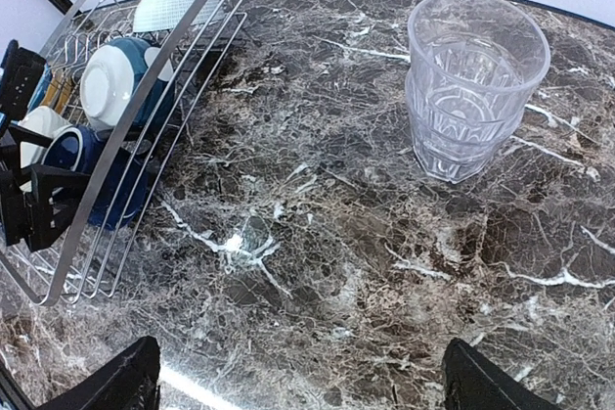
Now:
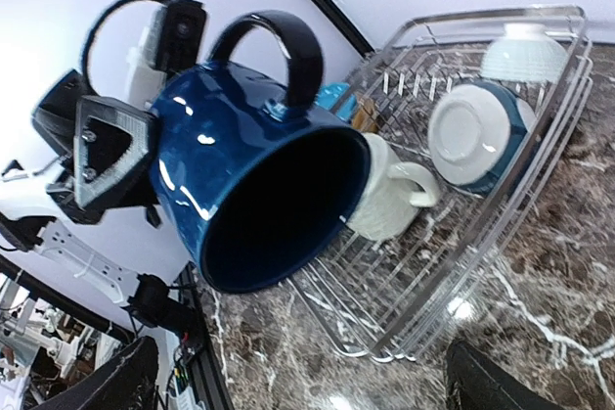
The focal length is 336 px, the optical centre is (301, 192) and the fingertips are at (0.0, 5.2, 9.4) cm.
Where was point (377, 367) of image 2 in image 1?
[98, 312]
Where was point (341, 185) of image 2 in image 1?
out of view
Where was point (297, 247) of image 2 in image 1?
out of view
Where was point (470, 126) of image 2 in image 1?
[103, 83]
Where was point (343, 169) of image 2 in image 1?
out of view
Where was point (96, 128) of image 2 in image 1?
out of view
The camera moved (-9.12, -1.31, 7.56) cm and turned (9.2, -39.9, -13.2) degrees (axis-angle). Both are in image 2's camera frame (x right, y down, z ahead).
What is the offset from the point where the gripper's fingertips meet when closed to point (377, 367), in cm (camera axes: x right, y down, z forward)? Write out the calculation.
Same point in image 1: (98, 312)
Lens distortion: too large to triangulate
Depth by eye ~ 30.9 cm
Right of the camera ~ 8.0 cm
Down from the camera ~ 18.1 cm
Offset = (right, down, depth) - fingertips = (8.0, 18.1, 30.9) - (0.0, 5.2, 9.4) = (8.0, 12.9, 21.5) cm
Would the fingertips close on that exact spot? no
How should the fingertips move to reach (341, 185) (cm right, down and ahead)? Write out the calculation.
Same point in image 1: out of view, so can't triangulate
Depth by eye ~ 15.6 cm
Right of the camera = (x - centre x) * depth / focal length = (341 - 301) * 15.6 / 336 = 1.9 cm
Down from the camera = (y - centre y) * depth / focal length = (185 - 192) * 15.6 / 336 = -0.3 cm
Offset = (right, down, depth) - fingertips = (1.9, -0.3, 15.6) - (0.0, 5.2, 9.4) = (1.9, -5.5, 6.2) cm
Would the fingertips close on that exact spot? no
